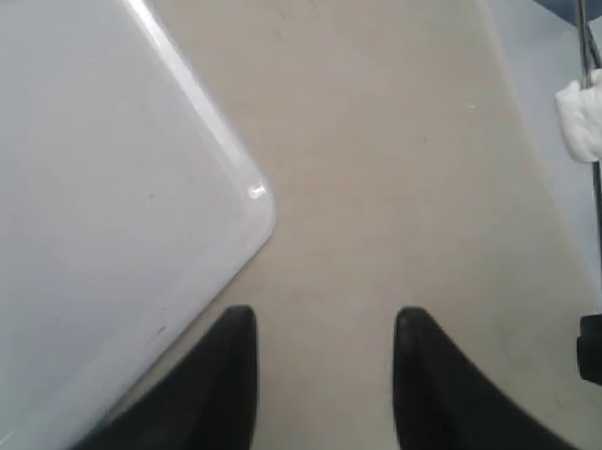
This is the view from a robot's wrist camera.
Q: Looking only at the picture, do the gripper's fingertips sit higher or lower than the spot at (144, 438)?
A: Higher.
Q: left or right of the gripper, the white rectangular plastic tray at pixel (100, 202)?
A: Left.
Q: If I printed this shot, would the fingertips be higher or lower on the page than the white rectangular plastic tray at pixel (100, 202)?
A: Lower.
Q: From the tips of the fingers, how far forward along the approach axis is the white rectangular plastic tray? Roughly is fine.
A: 0.17 metres.
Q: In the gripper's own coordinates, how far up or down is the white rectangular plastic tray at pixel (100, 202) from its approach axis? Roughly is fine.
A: 0.04 metres down.
